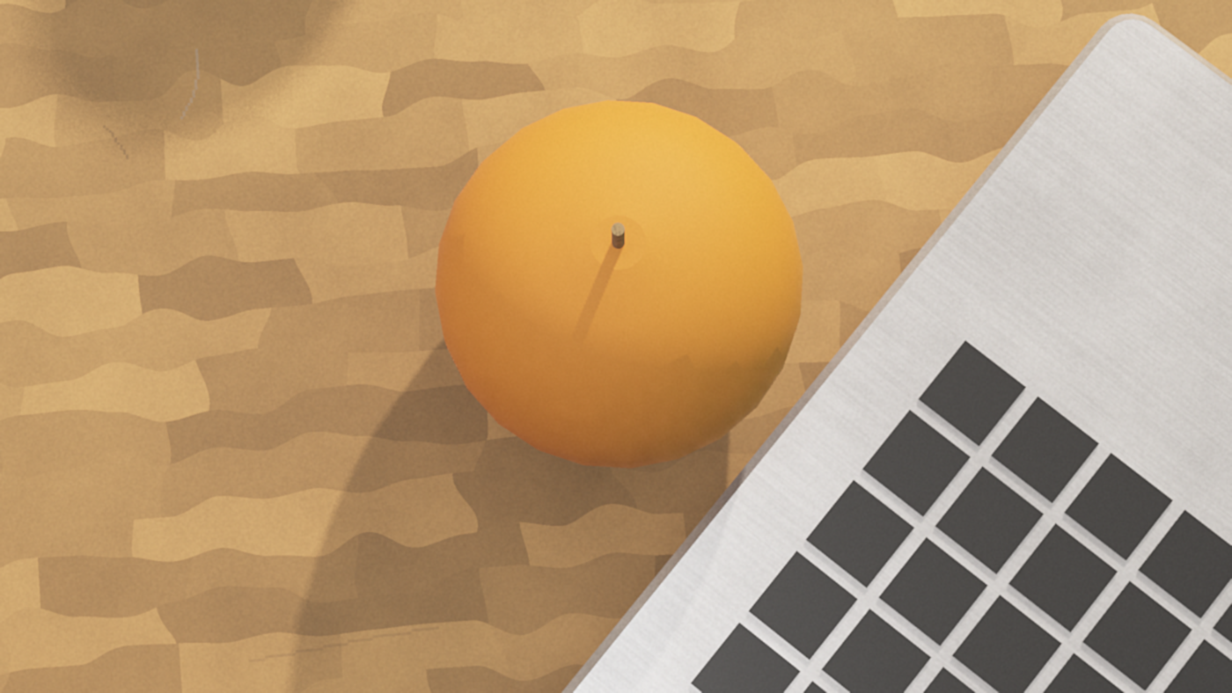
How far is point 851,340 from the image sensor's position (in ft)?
1.893

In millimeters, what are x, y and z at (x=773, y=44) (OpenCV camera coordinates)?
(35, -66, 602)

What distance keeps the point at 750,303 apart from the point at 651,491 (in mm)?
67

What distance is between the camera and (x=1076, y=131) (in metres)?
0.585

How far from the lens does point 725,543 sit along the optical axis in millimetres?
567

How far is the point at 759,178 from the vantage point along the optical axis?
1.783 feet

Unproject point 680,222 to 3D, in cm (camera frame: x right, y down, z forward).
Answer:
(1.2, -2.4, 52.5)

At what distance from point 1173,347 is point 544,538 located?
138mm

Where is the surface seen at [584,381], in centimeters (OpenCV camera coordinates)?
(-0.6, 0.7, 52.6)

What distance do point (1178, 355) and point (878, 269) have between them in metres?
0.066

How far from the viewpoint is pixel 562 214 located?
0.525 meters

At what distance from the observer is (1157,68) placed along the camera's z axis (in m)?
0.588

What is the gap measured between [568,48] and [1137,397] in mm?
144

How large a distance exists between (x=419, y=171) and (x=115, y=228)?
0.219 ft

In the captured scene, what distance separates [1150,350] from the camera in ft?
1.886

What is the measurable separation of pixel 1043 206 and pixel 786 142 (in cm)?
5.8

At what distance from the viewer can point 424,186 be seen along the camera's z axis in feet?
1.955

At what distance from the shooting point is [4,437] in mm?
585
